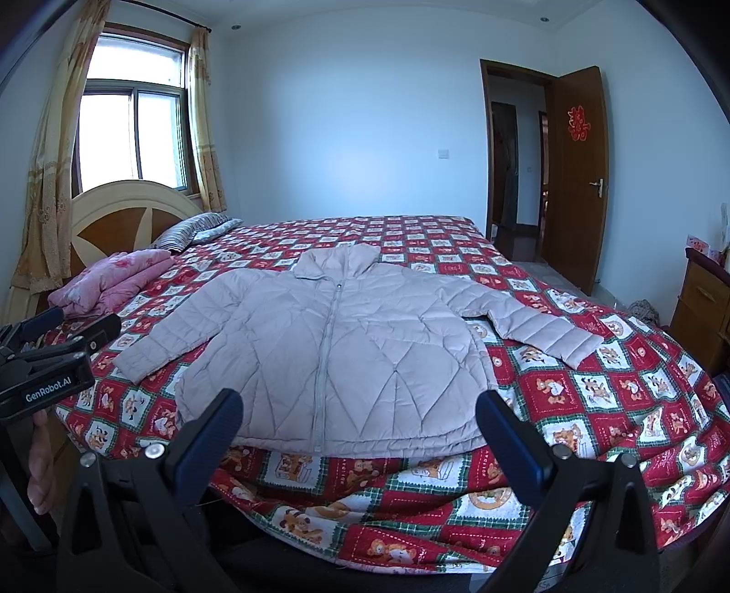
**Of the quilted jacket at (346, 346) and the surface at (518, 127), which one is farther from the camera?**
My answer is the surface at (518, 127).

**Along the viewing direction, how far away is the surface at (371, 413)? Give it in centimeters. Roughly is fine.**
Around 35 centimeters.

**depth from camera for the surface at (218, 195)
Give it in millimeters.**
The depth is 2018 millimeters.

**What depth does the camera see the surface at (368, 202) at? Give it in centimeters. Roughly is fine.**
249 centimeters.

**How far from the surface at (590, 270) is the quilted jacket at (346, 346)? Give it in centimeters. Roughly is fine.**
Around 243 centimeters, point to point.

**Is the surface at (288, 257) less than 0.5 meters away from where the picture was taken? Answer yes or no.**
No

